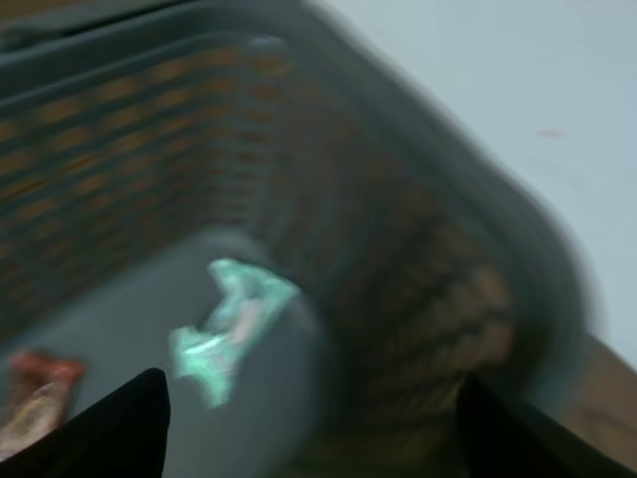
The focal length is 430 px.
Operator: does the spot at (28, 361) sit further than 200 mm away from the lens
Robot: Yes
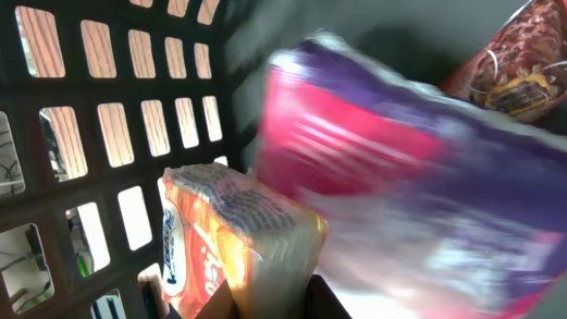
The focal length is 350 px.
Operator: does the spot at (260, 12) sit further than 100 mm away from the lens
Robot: Yes
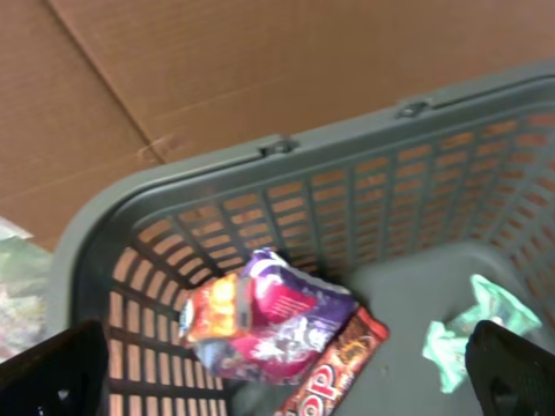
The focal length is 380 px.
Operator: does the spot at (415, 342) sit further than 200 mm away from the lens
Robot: Yes
